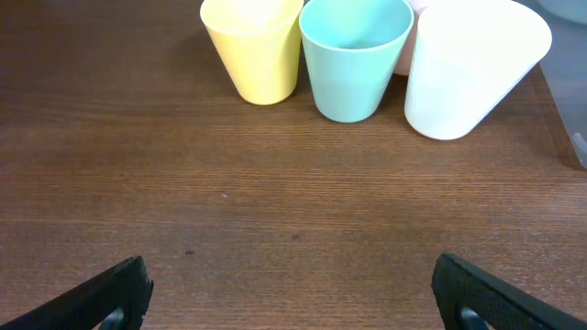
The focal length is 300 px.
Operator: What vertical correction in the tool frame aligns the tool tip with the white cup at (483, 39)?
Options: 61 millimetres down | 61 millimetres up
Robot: 61 millimetres up
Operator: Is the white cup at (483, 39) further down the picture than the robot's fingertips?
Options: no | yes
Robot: no
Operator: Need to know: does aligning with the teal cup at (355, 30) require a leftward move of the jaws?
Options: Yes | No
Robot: No
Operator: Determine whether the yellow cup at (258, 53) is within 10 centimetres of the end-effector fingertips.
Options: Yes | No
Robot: No
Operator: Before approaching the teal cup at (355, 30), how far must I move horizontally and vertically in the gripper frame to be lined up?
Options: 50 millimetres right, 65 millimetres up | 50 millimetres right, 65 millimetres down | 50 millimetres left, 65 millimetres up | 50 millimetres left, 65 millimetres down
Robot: 50 millimetres right, 65 millimetres up
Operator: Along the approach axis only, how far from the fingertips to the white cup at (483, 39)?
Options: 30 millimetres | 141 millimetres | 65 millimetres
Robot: 141 millimetres
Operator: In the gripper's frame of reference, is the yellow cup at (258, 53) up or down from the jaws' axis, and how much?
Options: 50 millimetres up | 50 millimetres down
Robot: 50 millimetres up
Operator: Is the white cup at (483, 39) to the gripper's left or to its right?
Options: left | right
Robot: right
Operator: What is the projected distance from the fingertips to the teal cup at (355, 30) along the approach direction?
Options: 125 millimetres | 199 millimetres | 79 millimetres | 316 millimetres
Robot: 199 millimetres
